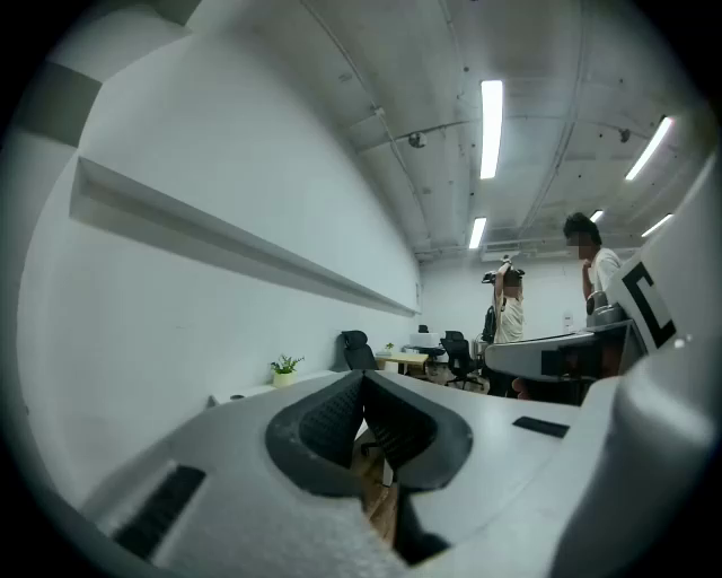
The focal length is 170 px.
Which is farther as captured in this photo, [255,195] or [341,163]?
[341,163]

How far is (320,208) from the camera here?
1.122 meters

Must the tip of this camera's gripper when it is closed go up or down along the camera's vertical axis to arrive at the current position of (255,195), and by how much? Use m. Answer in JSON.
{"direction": "up", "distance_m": 0.480}

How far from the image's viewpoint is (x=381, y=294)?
6.887 ft

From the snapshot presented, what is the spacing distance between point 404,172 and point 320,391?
100.77 inches

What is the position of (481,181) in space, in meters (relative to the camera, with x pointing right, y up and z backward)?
(2.189, 1.936, -2.447)

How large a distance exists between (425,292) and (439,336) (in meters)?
2.566

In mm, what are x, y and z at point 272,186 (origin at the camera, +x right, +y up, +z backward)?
(-467, 523, -757)

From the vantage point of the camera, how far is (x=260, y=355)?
0.801 meters

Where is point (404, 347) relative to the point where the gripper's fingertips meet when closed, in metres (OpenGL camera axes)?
(0.940, -1.292, -3.487)

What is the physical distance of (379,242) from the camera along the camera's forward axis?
2193 mm

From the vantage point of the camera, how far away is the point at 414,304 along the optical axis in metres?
4.258

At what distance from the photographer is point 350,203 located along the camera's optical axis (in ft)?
5.035

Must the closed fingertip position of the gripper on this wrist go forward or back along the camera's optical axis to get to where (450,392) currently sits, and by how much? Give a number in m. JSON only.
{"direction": "back", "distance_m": 0.038}

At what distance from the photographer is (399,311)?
11.507 feet

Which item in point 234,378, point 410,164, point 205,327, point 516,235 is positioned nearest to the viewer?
point 205,327

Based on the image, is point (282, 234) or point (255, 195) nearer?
point (255, 195)

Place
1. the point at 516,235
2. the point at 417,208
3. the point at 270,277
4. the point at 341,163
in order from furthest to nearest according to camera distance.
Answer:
the point at 516,235 > the point at 417,208 > the point at 341,163 > the point at 270,277

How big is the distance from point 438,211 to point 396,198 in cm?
116.9

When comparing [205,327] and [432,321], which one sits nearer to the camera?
[205,327]

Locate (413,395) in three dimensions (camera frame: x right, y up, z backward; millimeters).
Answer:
(25, -53, -73)

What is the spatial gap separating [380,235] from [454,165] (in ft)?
5.442

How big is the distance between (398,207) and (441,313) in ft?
12.325

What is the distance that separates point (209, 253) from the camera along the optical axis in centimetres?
60.4

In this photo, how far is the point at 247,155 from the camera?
60.8 centimetres

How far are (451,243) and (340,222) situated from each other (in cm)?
431.3

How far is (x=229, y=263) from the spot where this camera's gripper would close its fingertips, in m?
0.884
